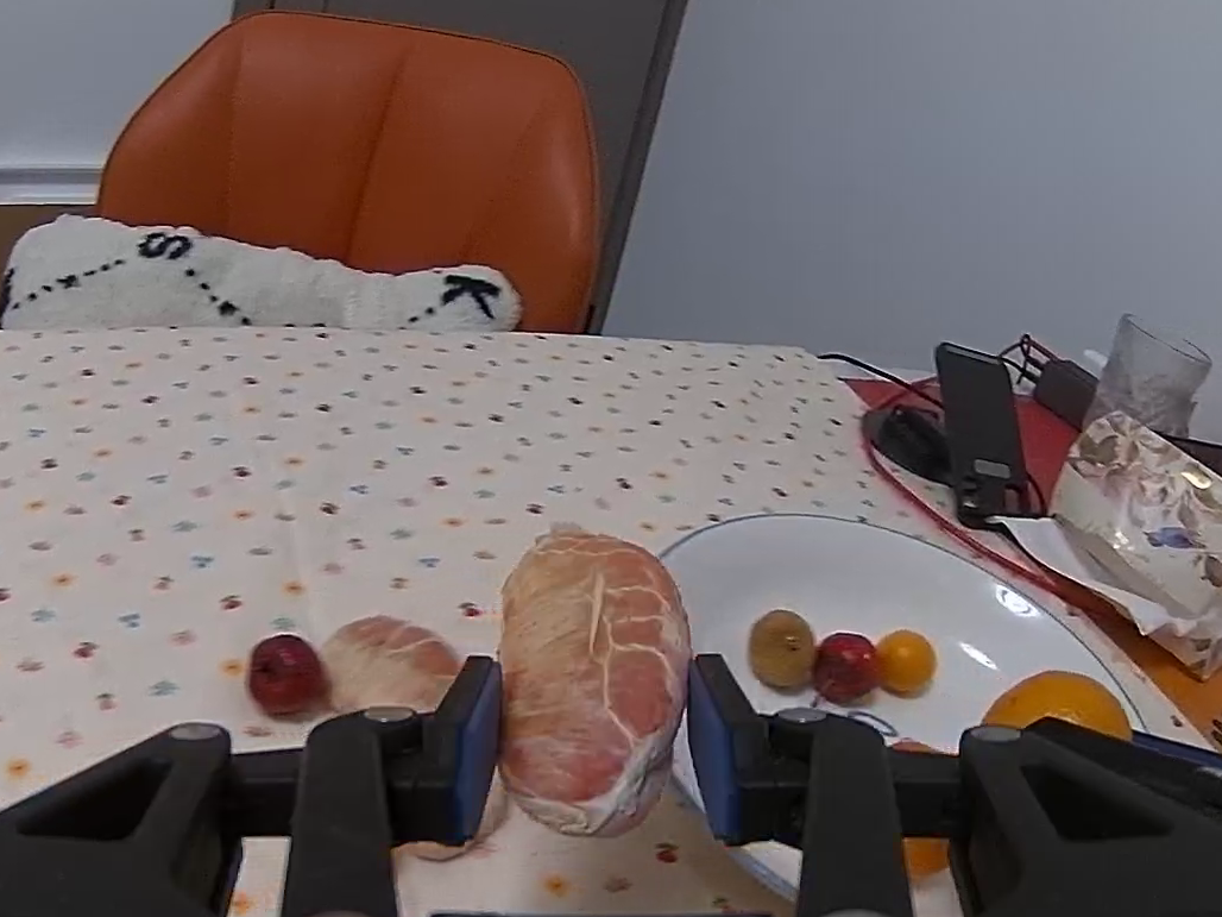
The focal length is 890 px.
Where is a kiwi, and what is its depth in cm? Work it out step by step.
Position in the image: (782, 646)
Edges: (778, 689), (784, 610)
Size in pixels = √((784 - 778)² + (689 - 610)²) = 79 px
Real size ≈ 2.9 cm
Depth = focal length × real size / size in pixels = 890 × 2.9 / 79 = 32.7 cm
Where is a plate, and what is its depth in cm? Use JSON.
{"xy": [848, 576], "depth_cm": 35.2}
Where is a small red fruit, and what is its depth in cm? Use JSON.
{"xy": [287, 678], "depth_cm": 24.9}
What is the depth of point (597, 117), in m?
1.743
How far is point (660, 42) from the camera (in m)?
1.697
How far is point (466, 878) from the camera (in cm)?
22.3
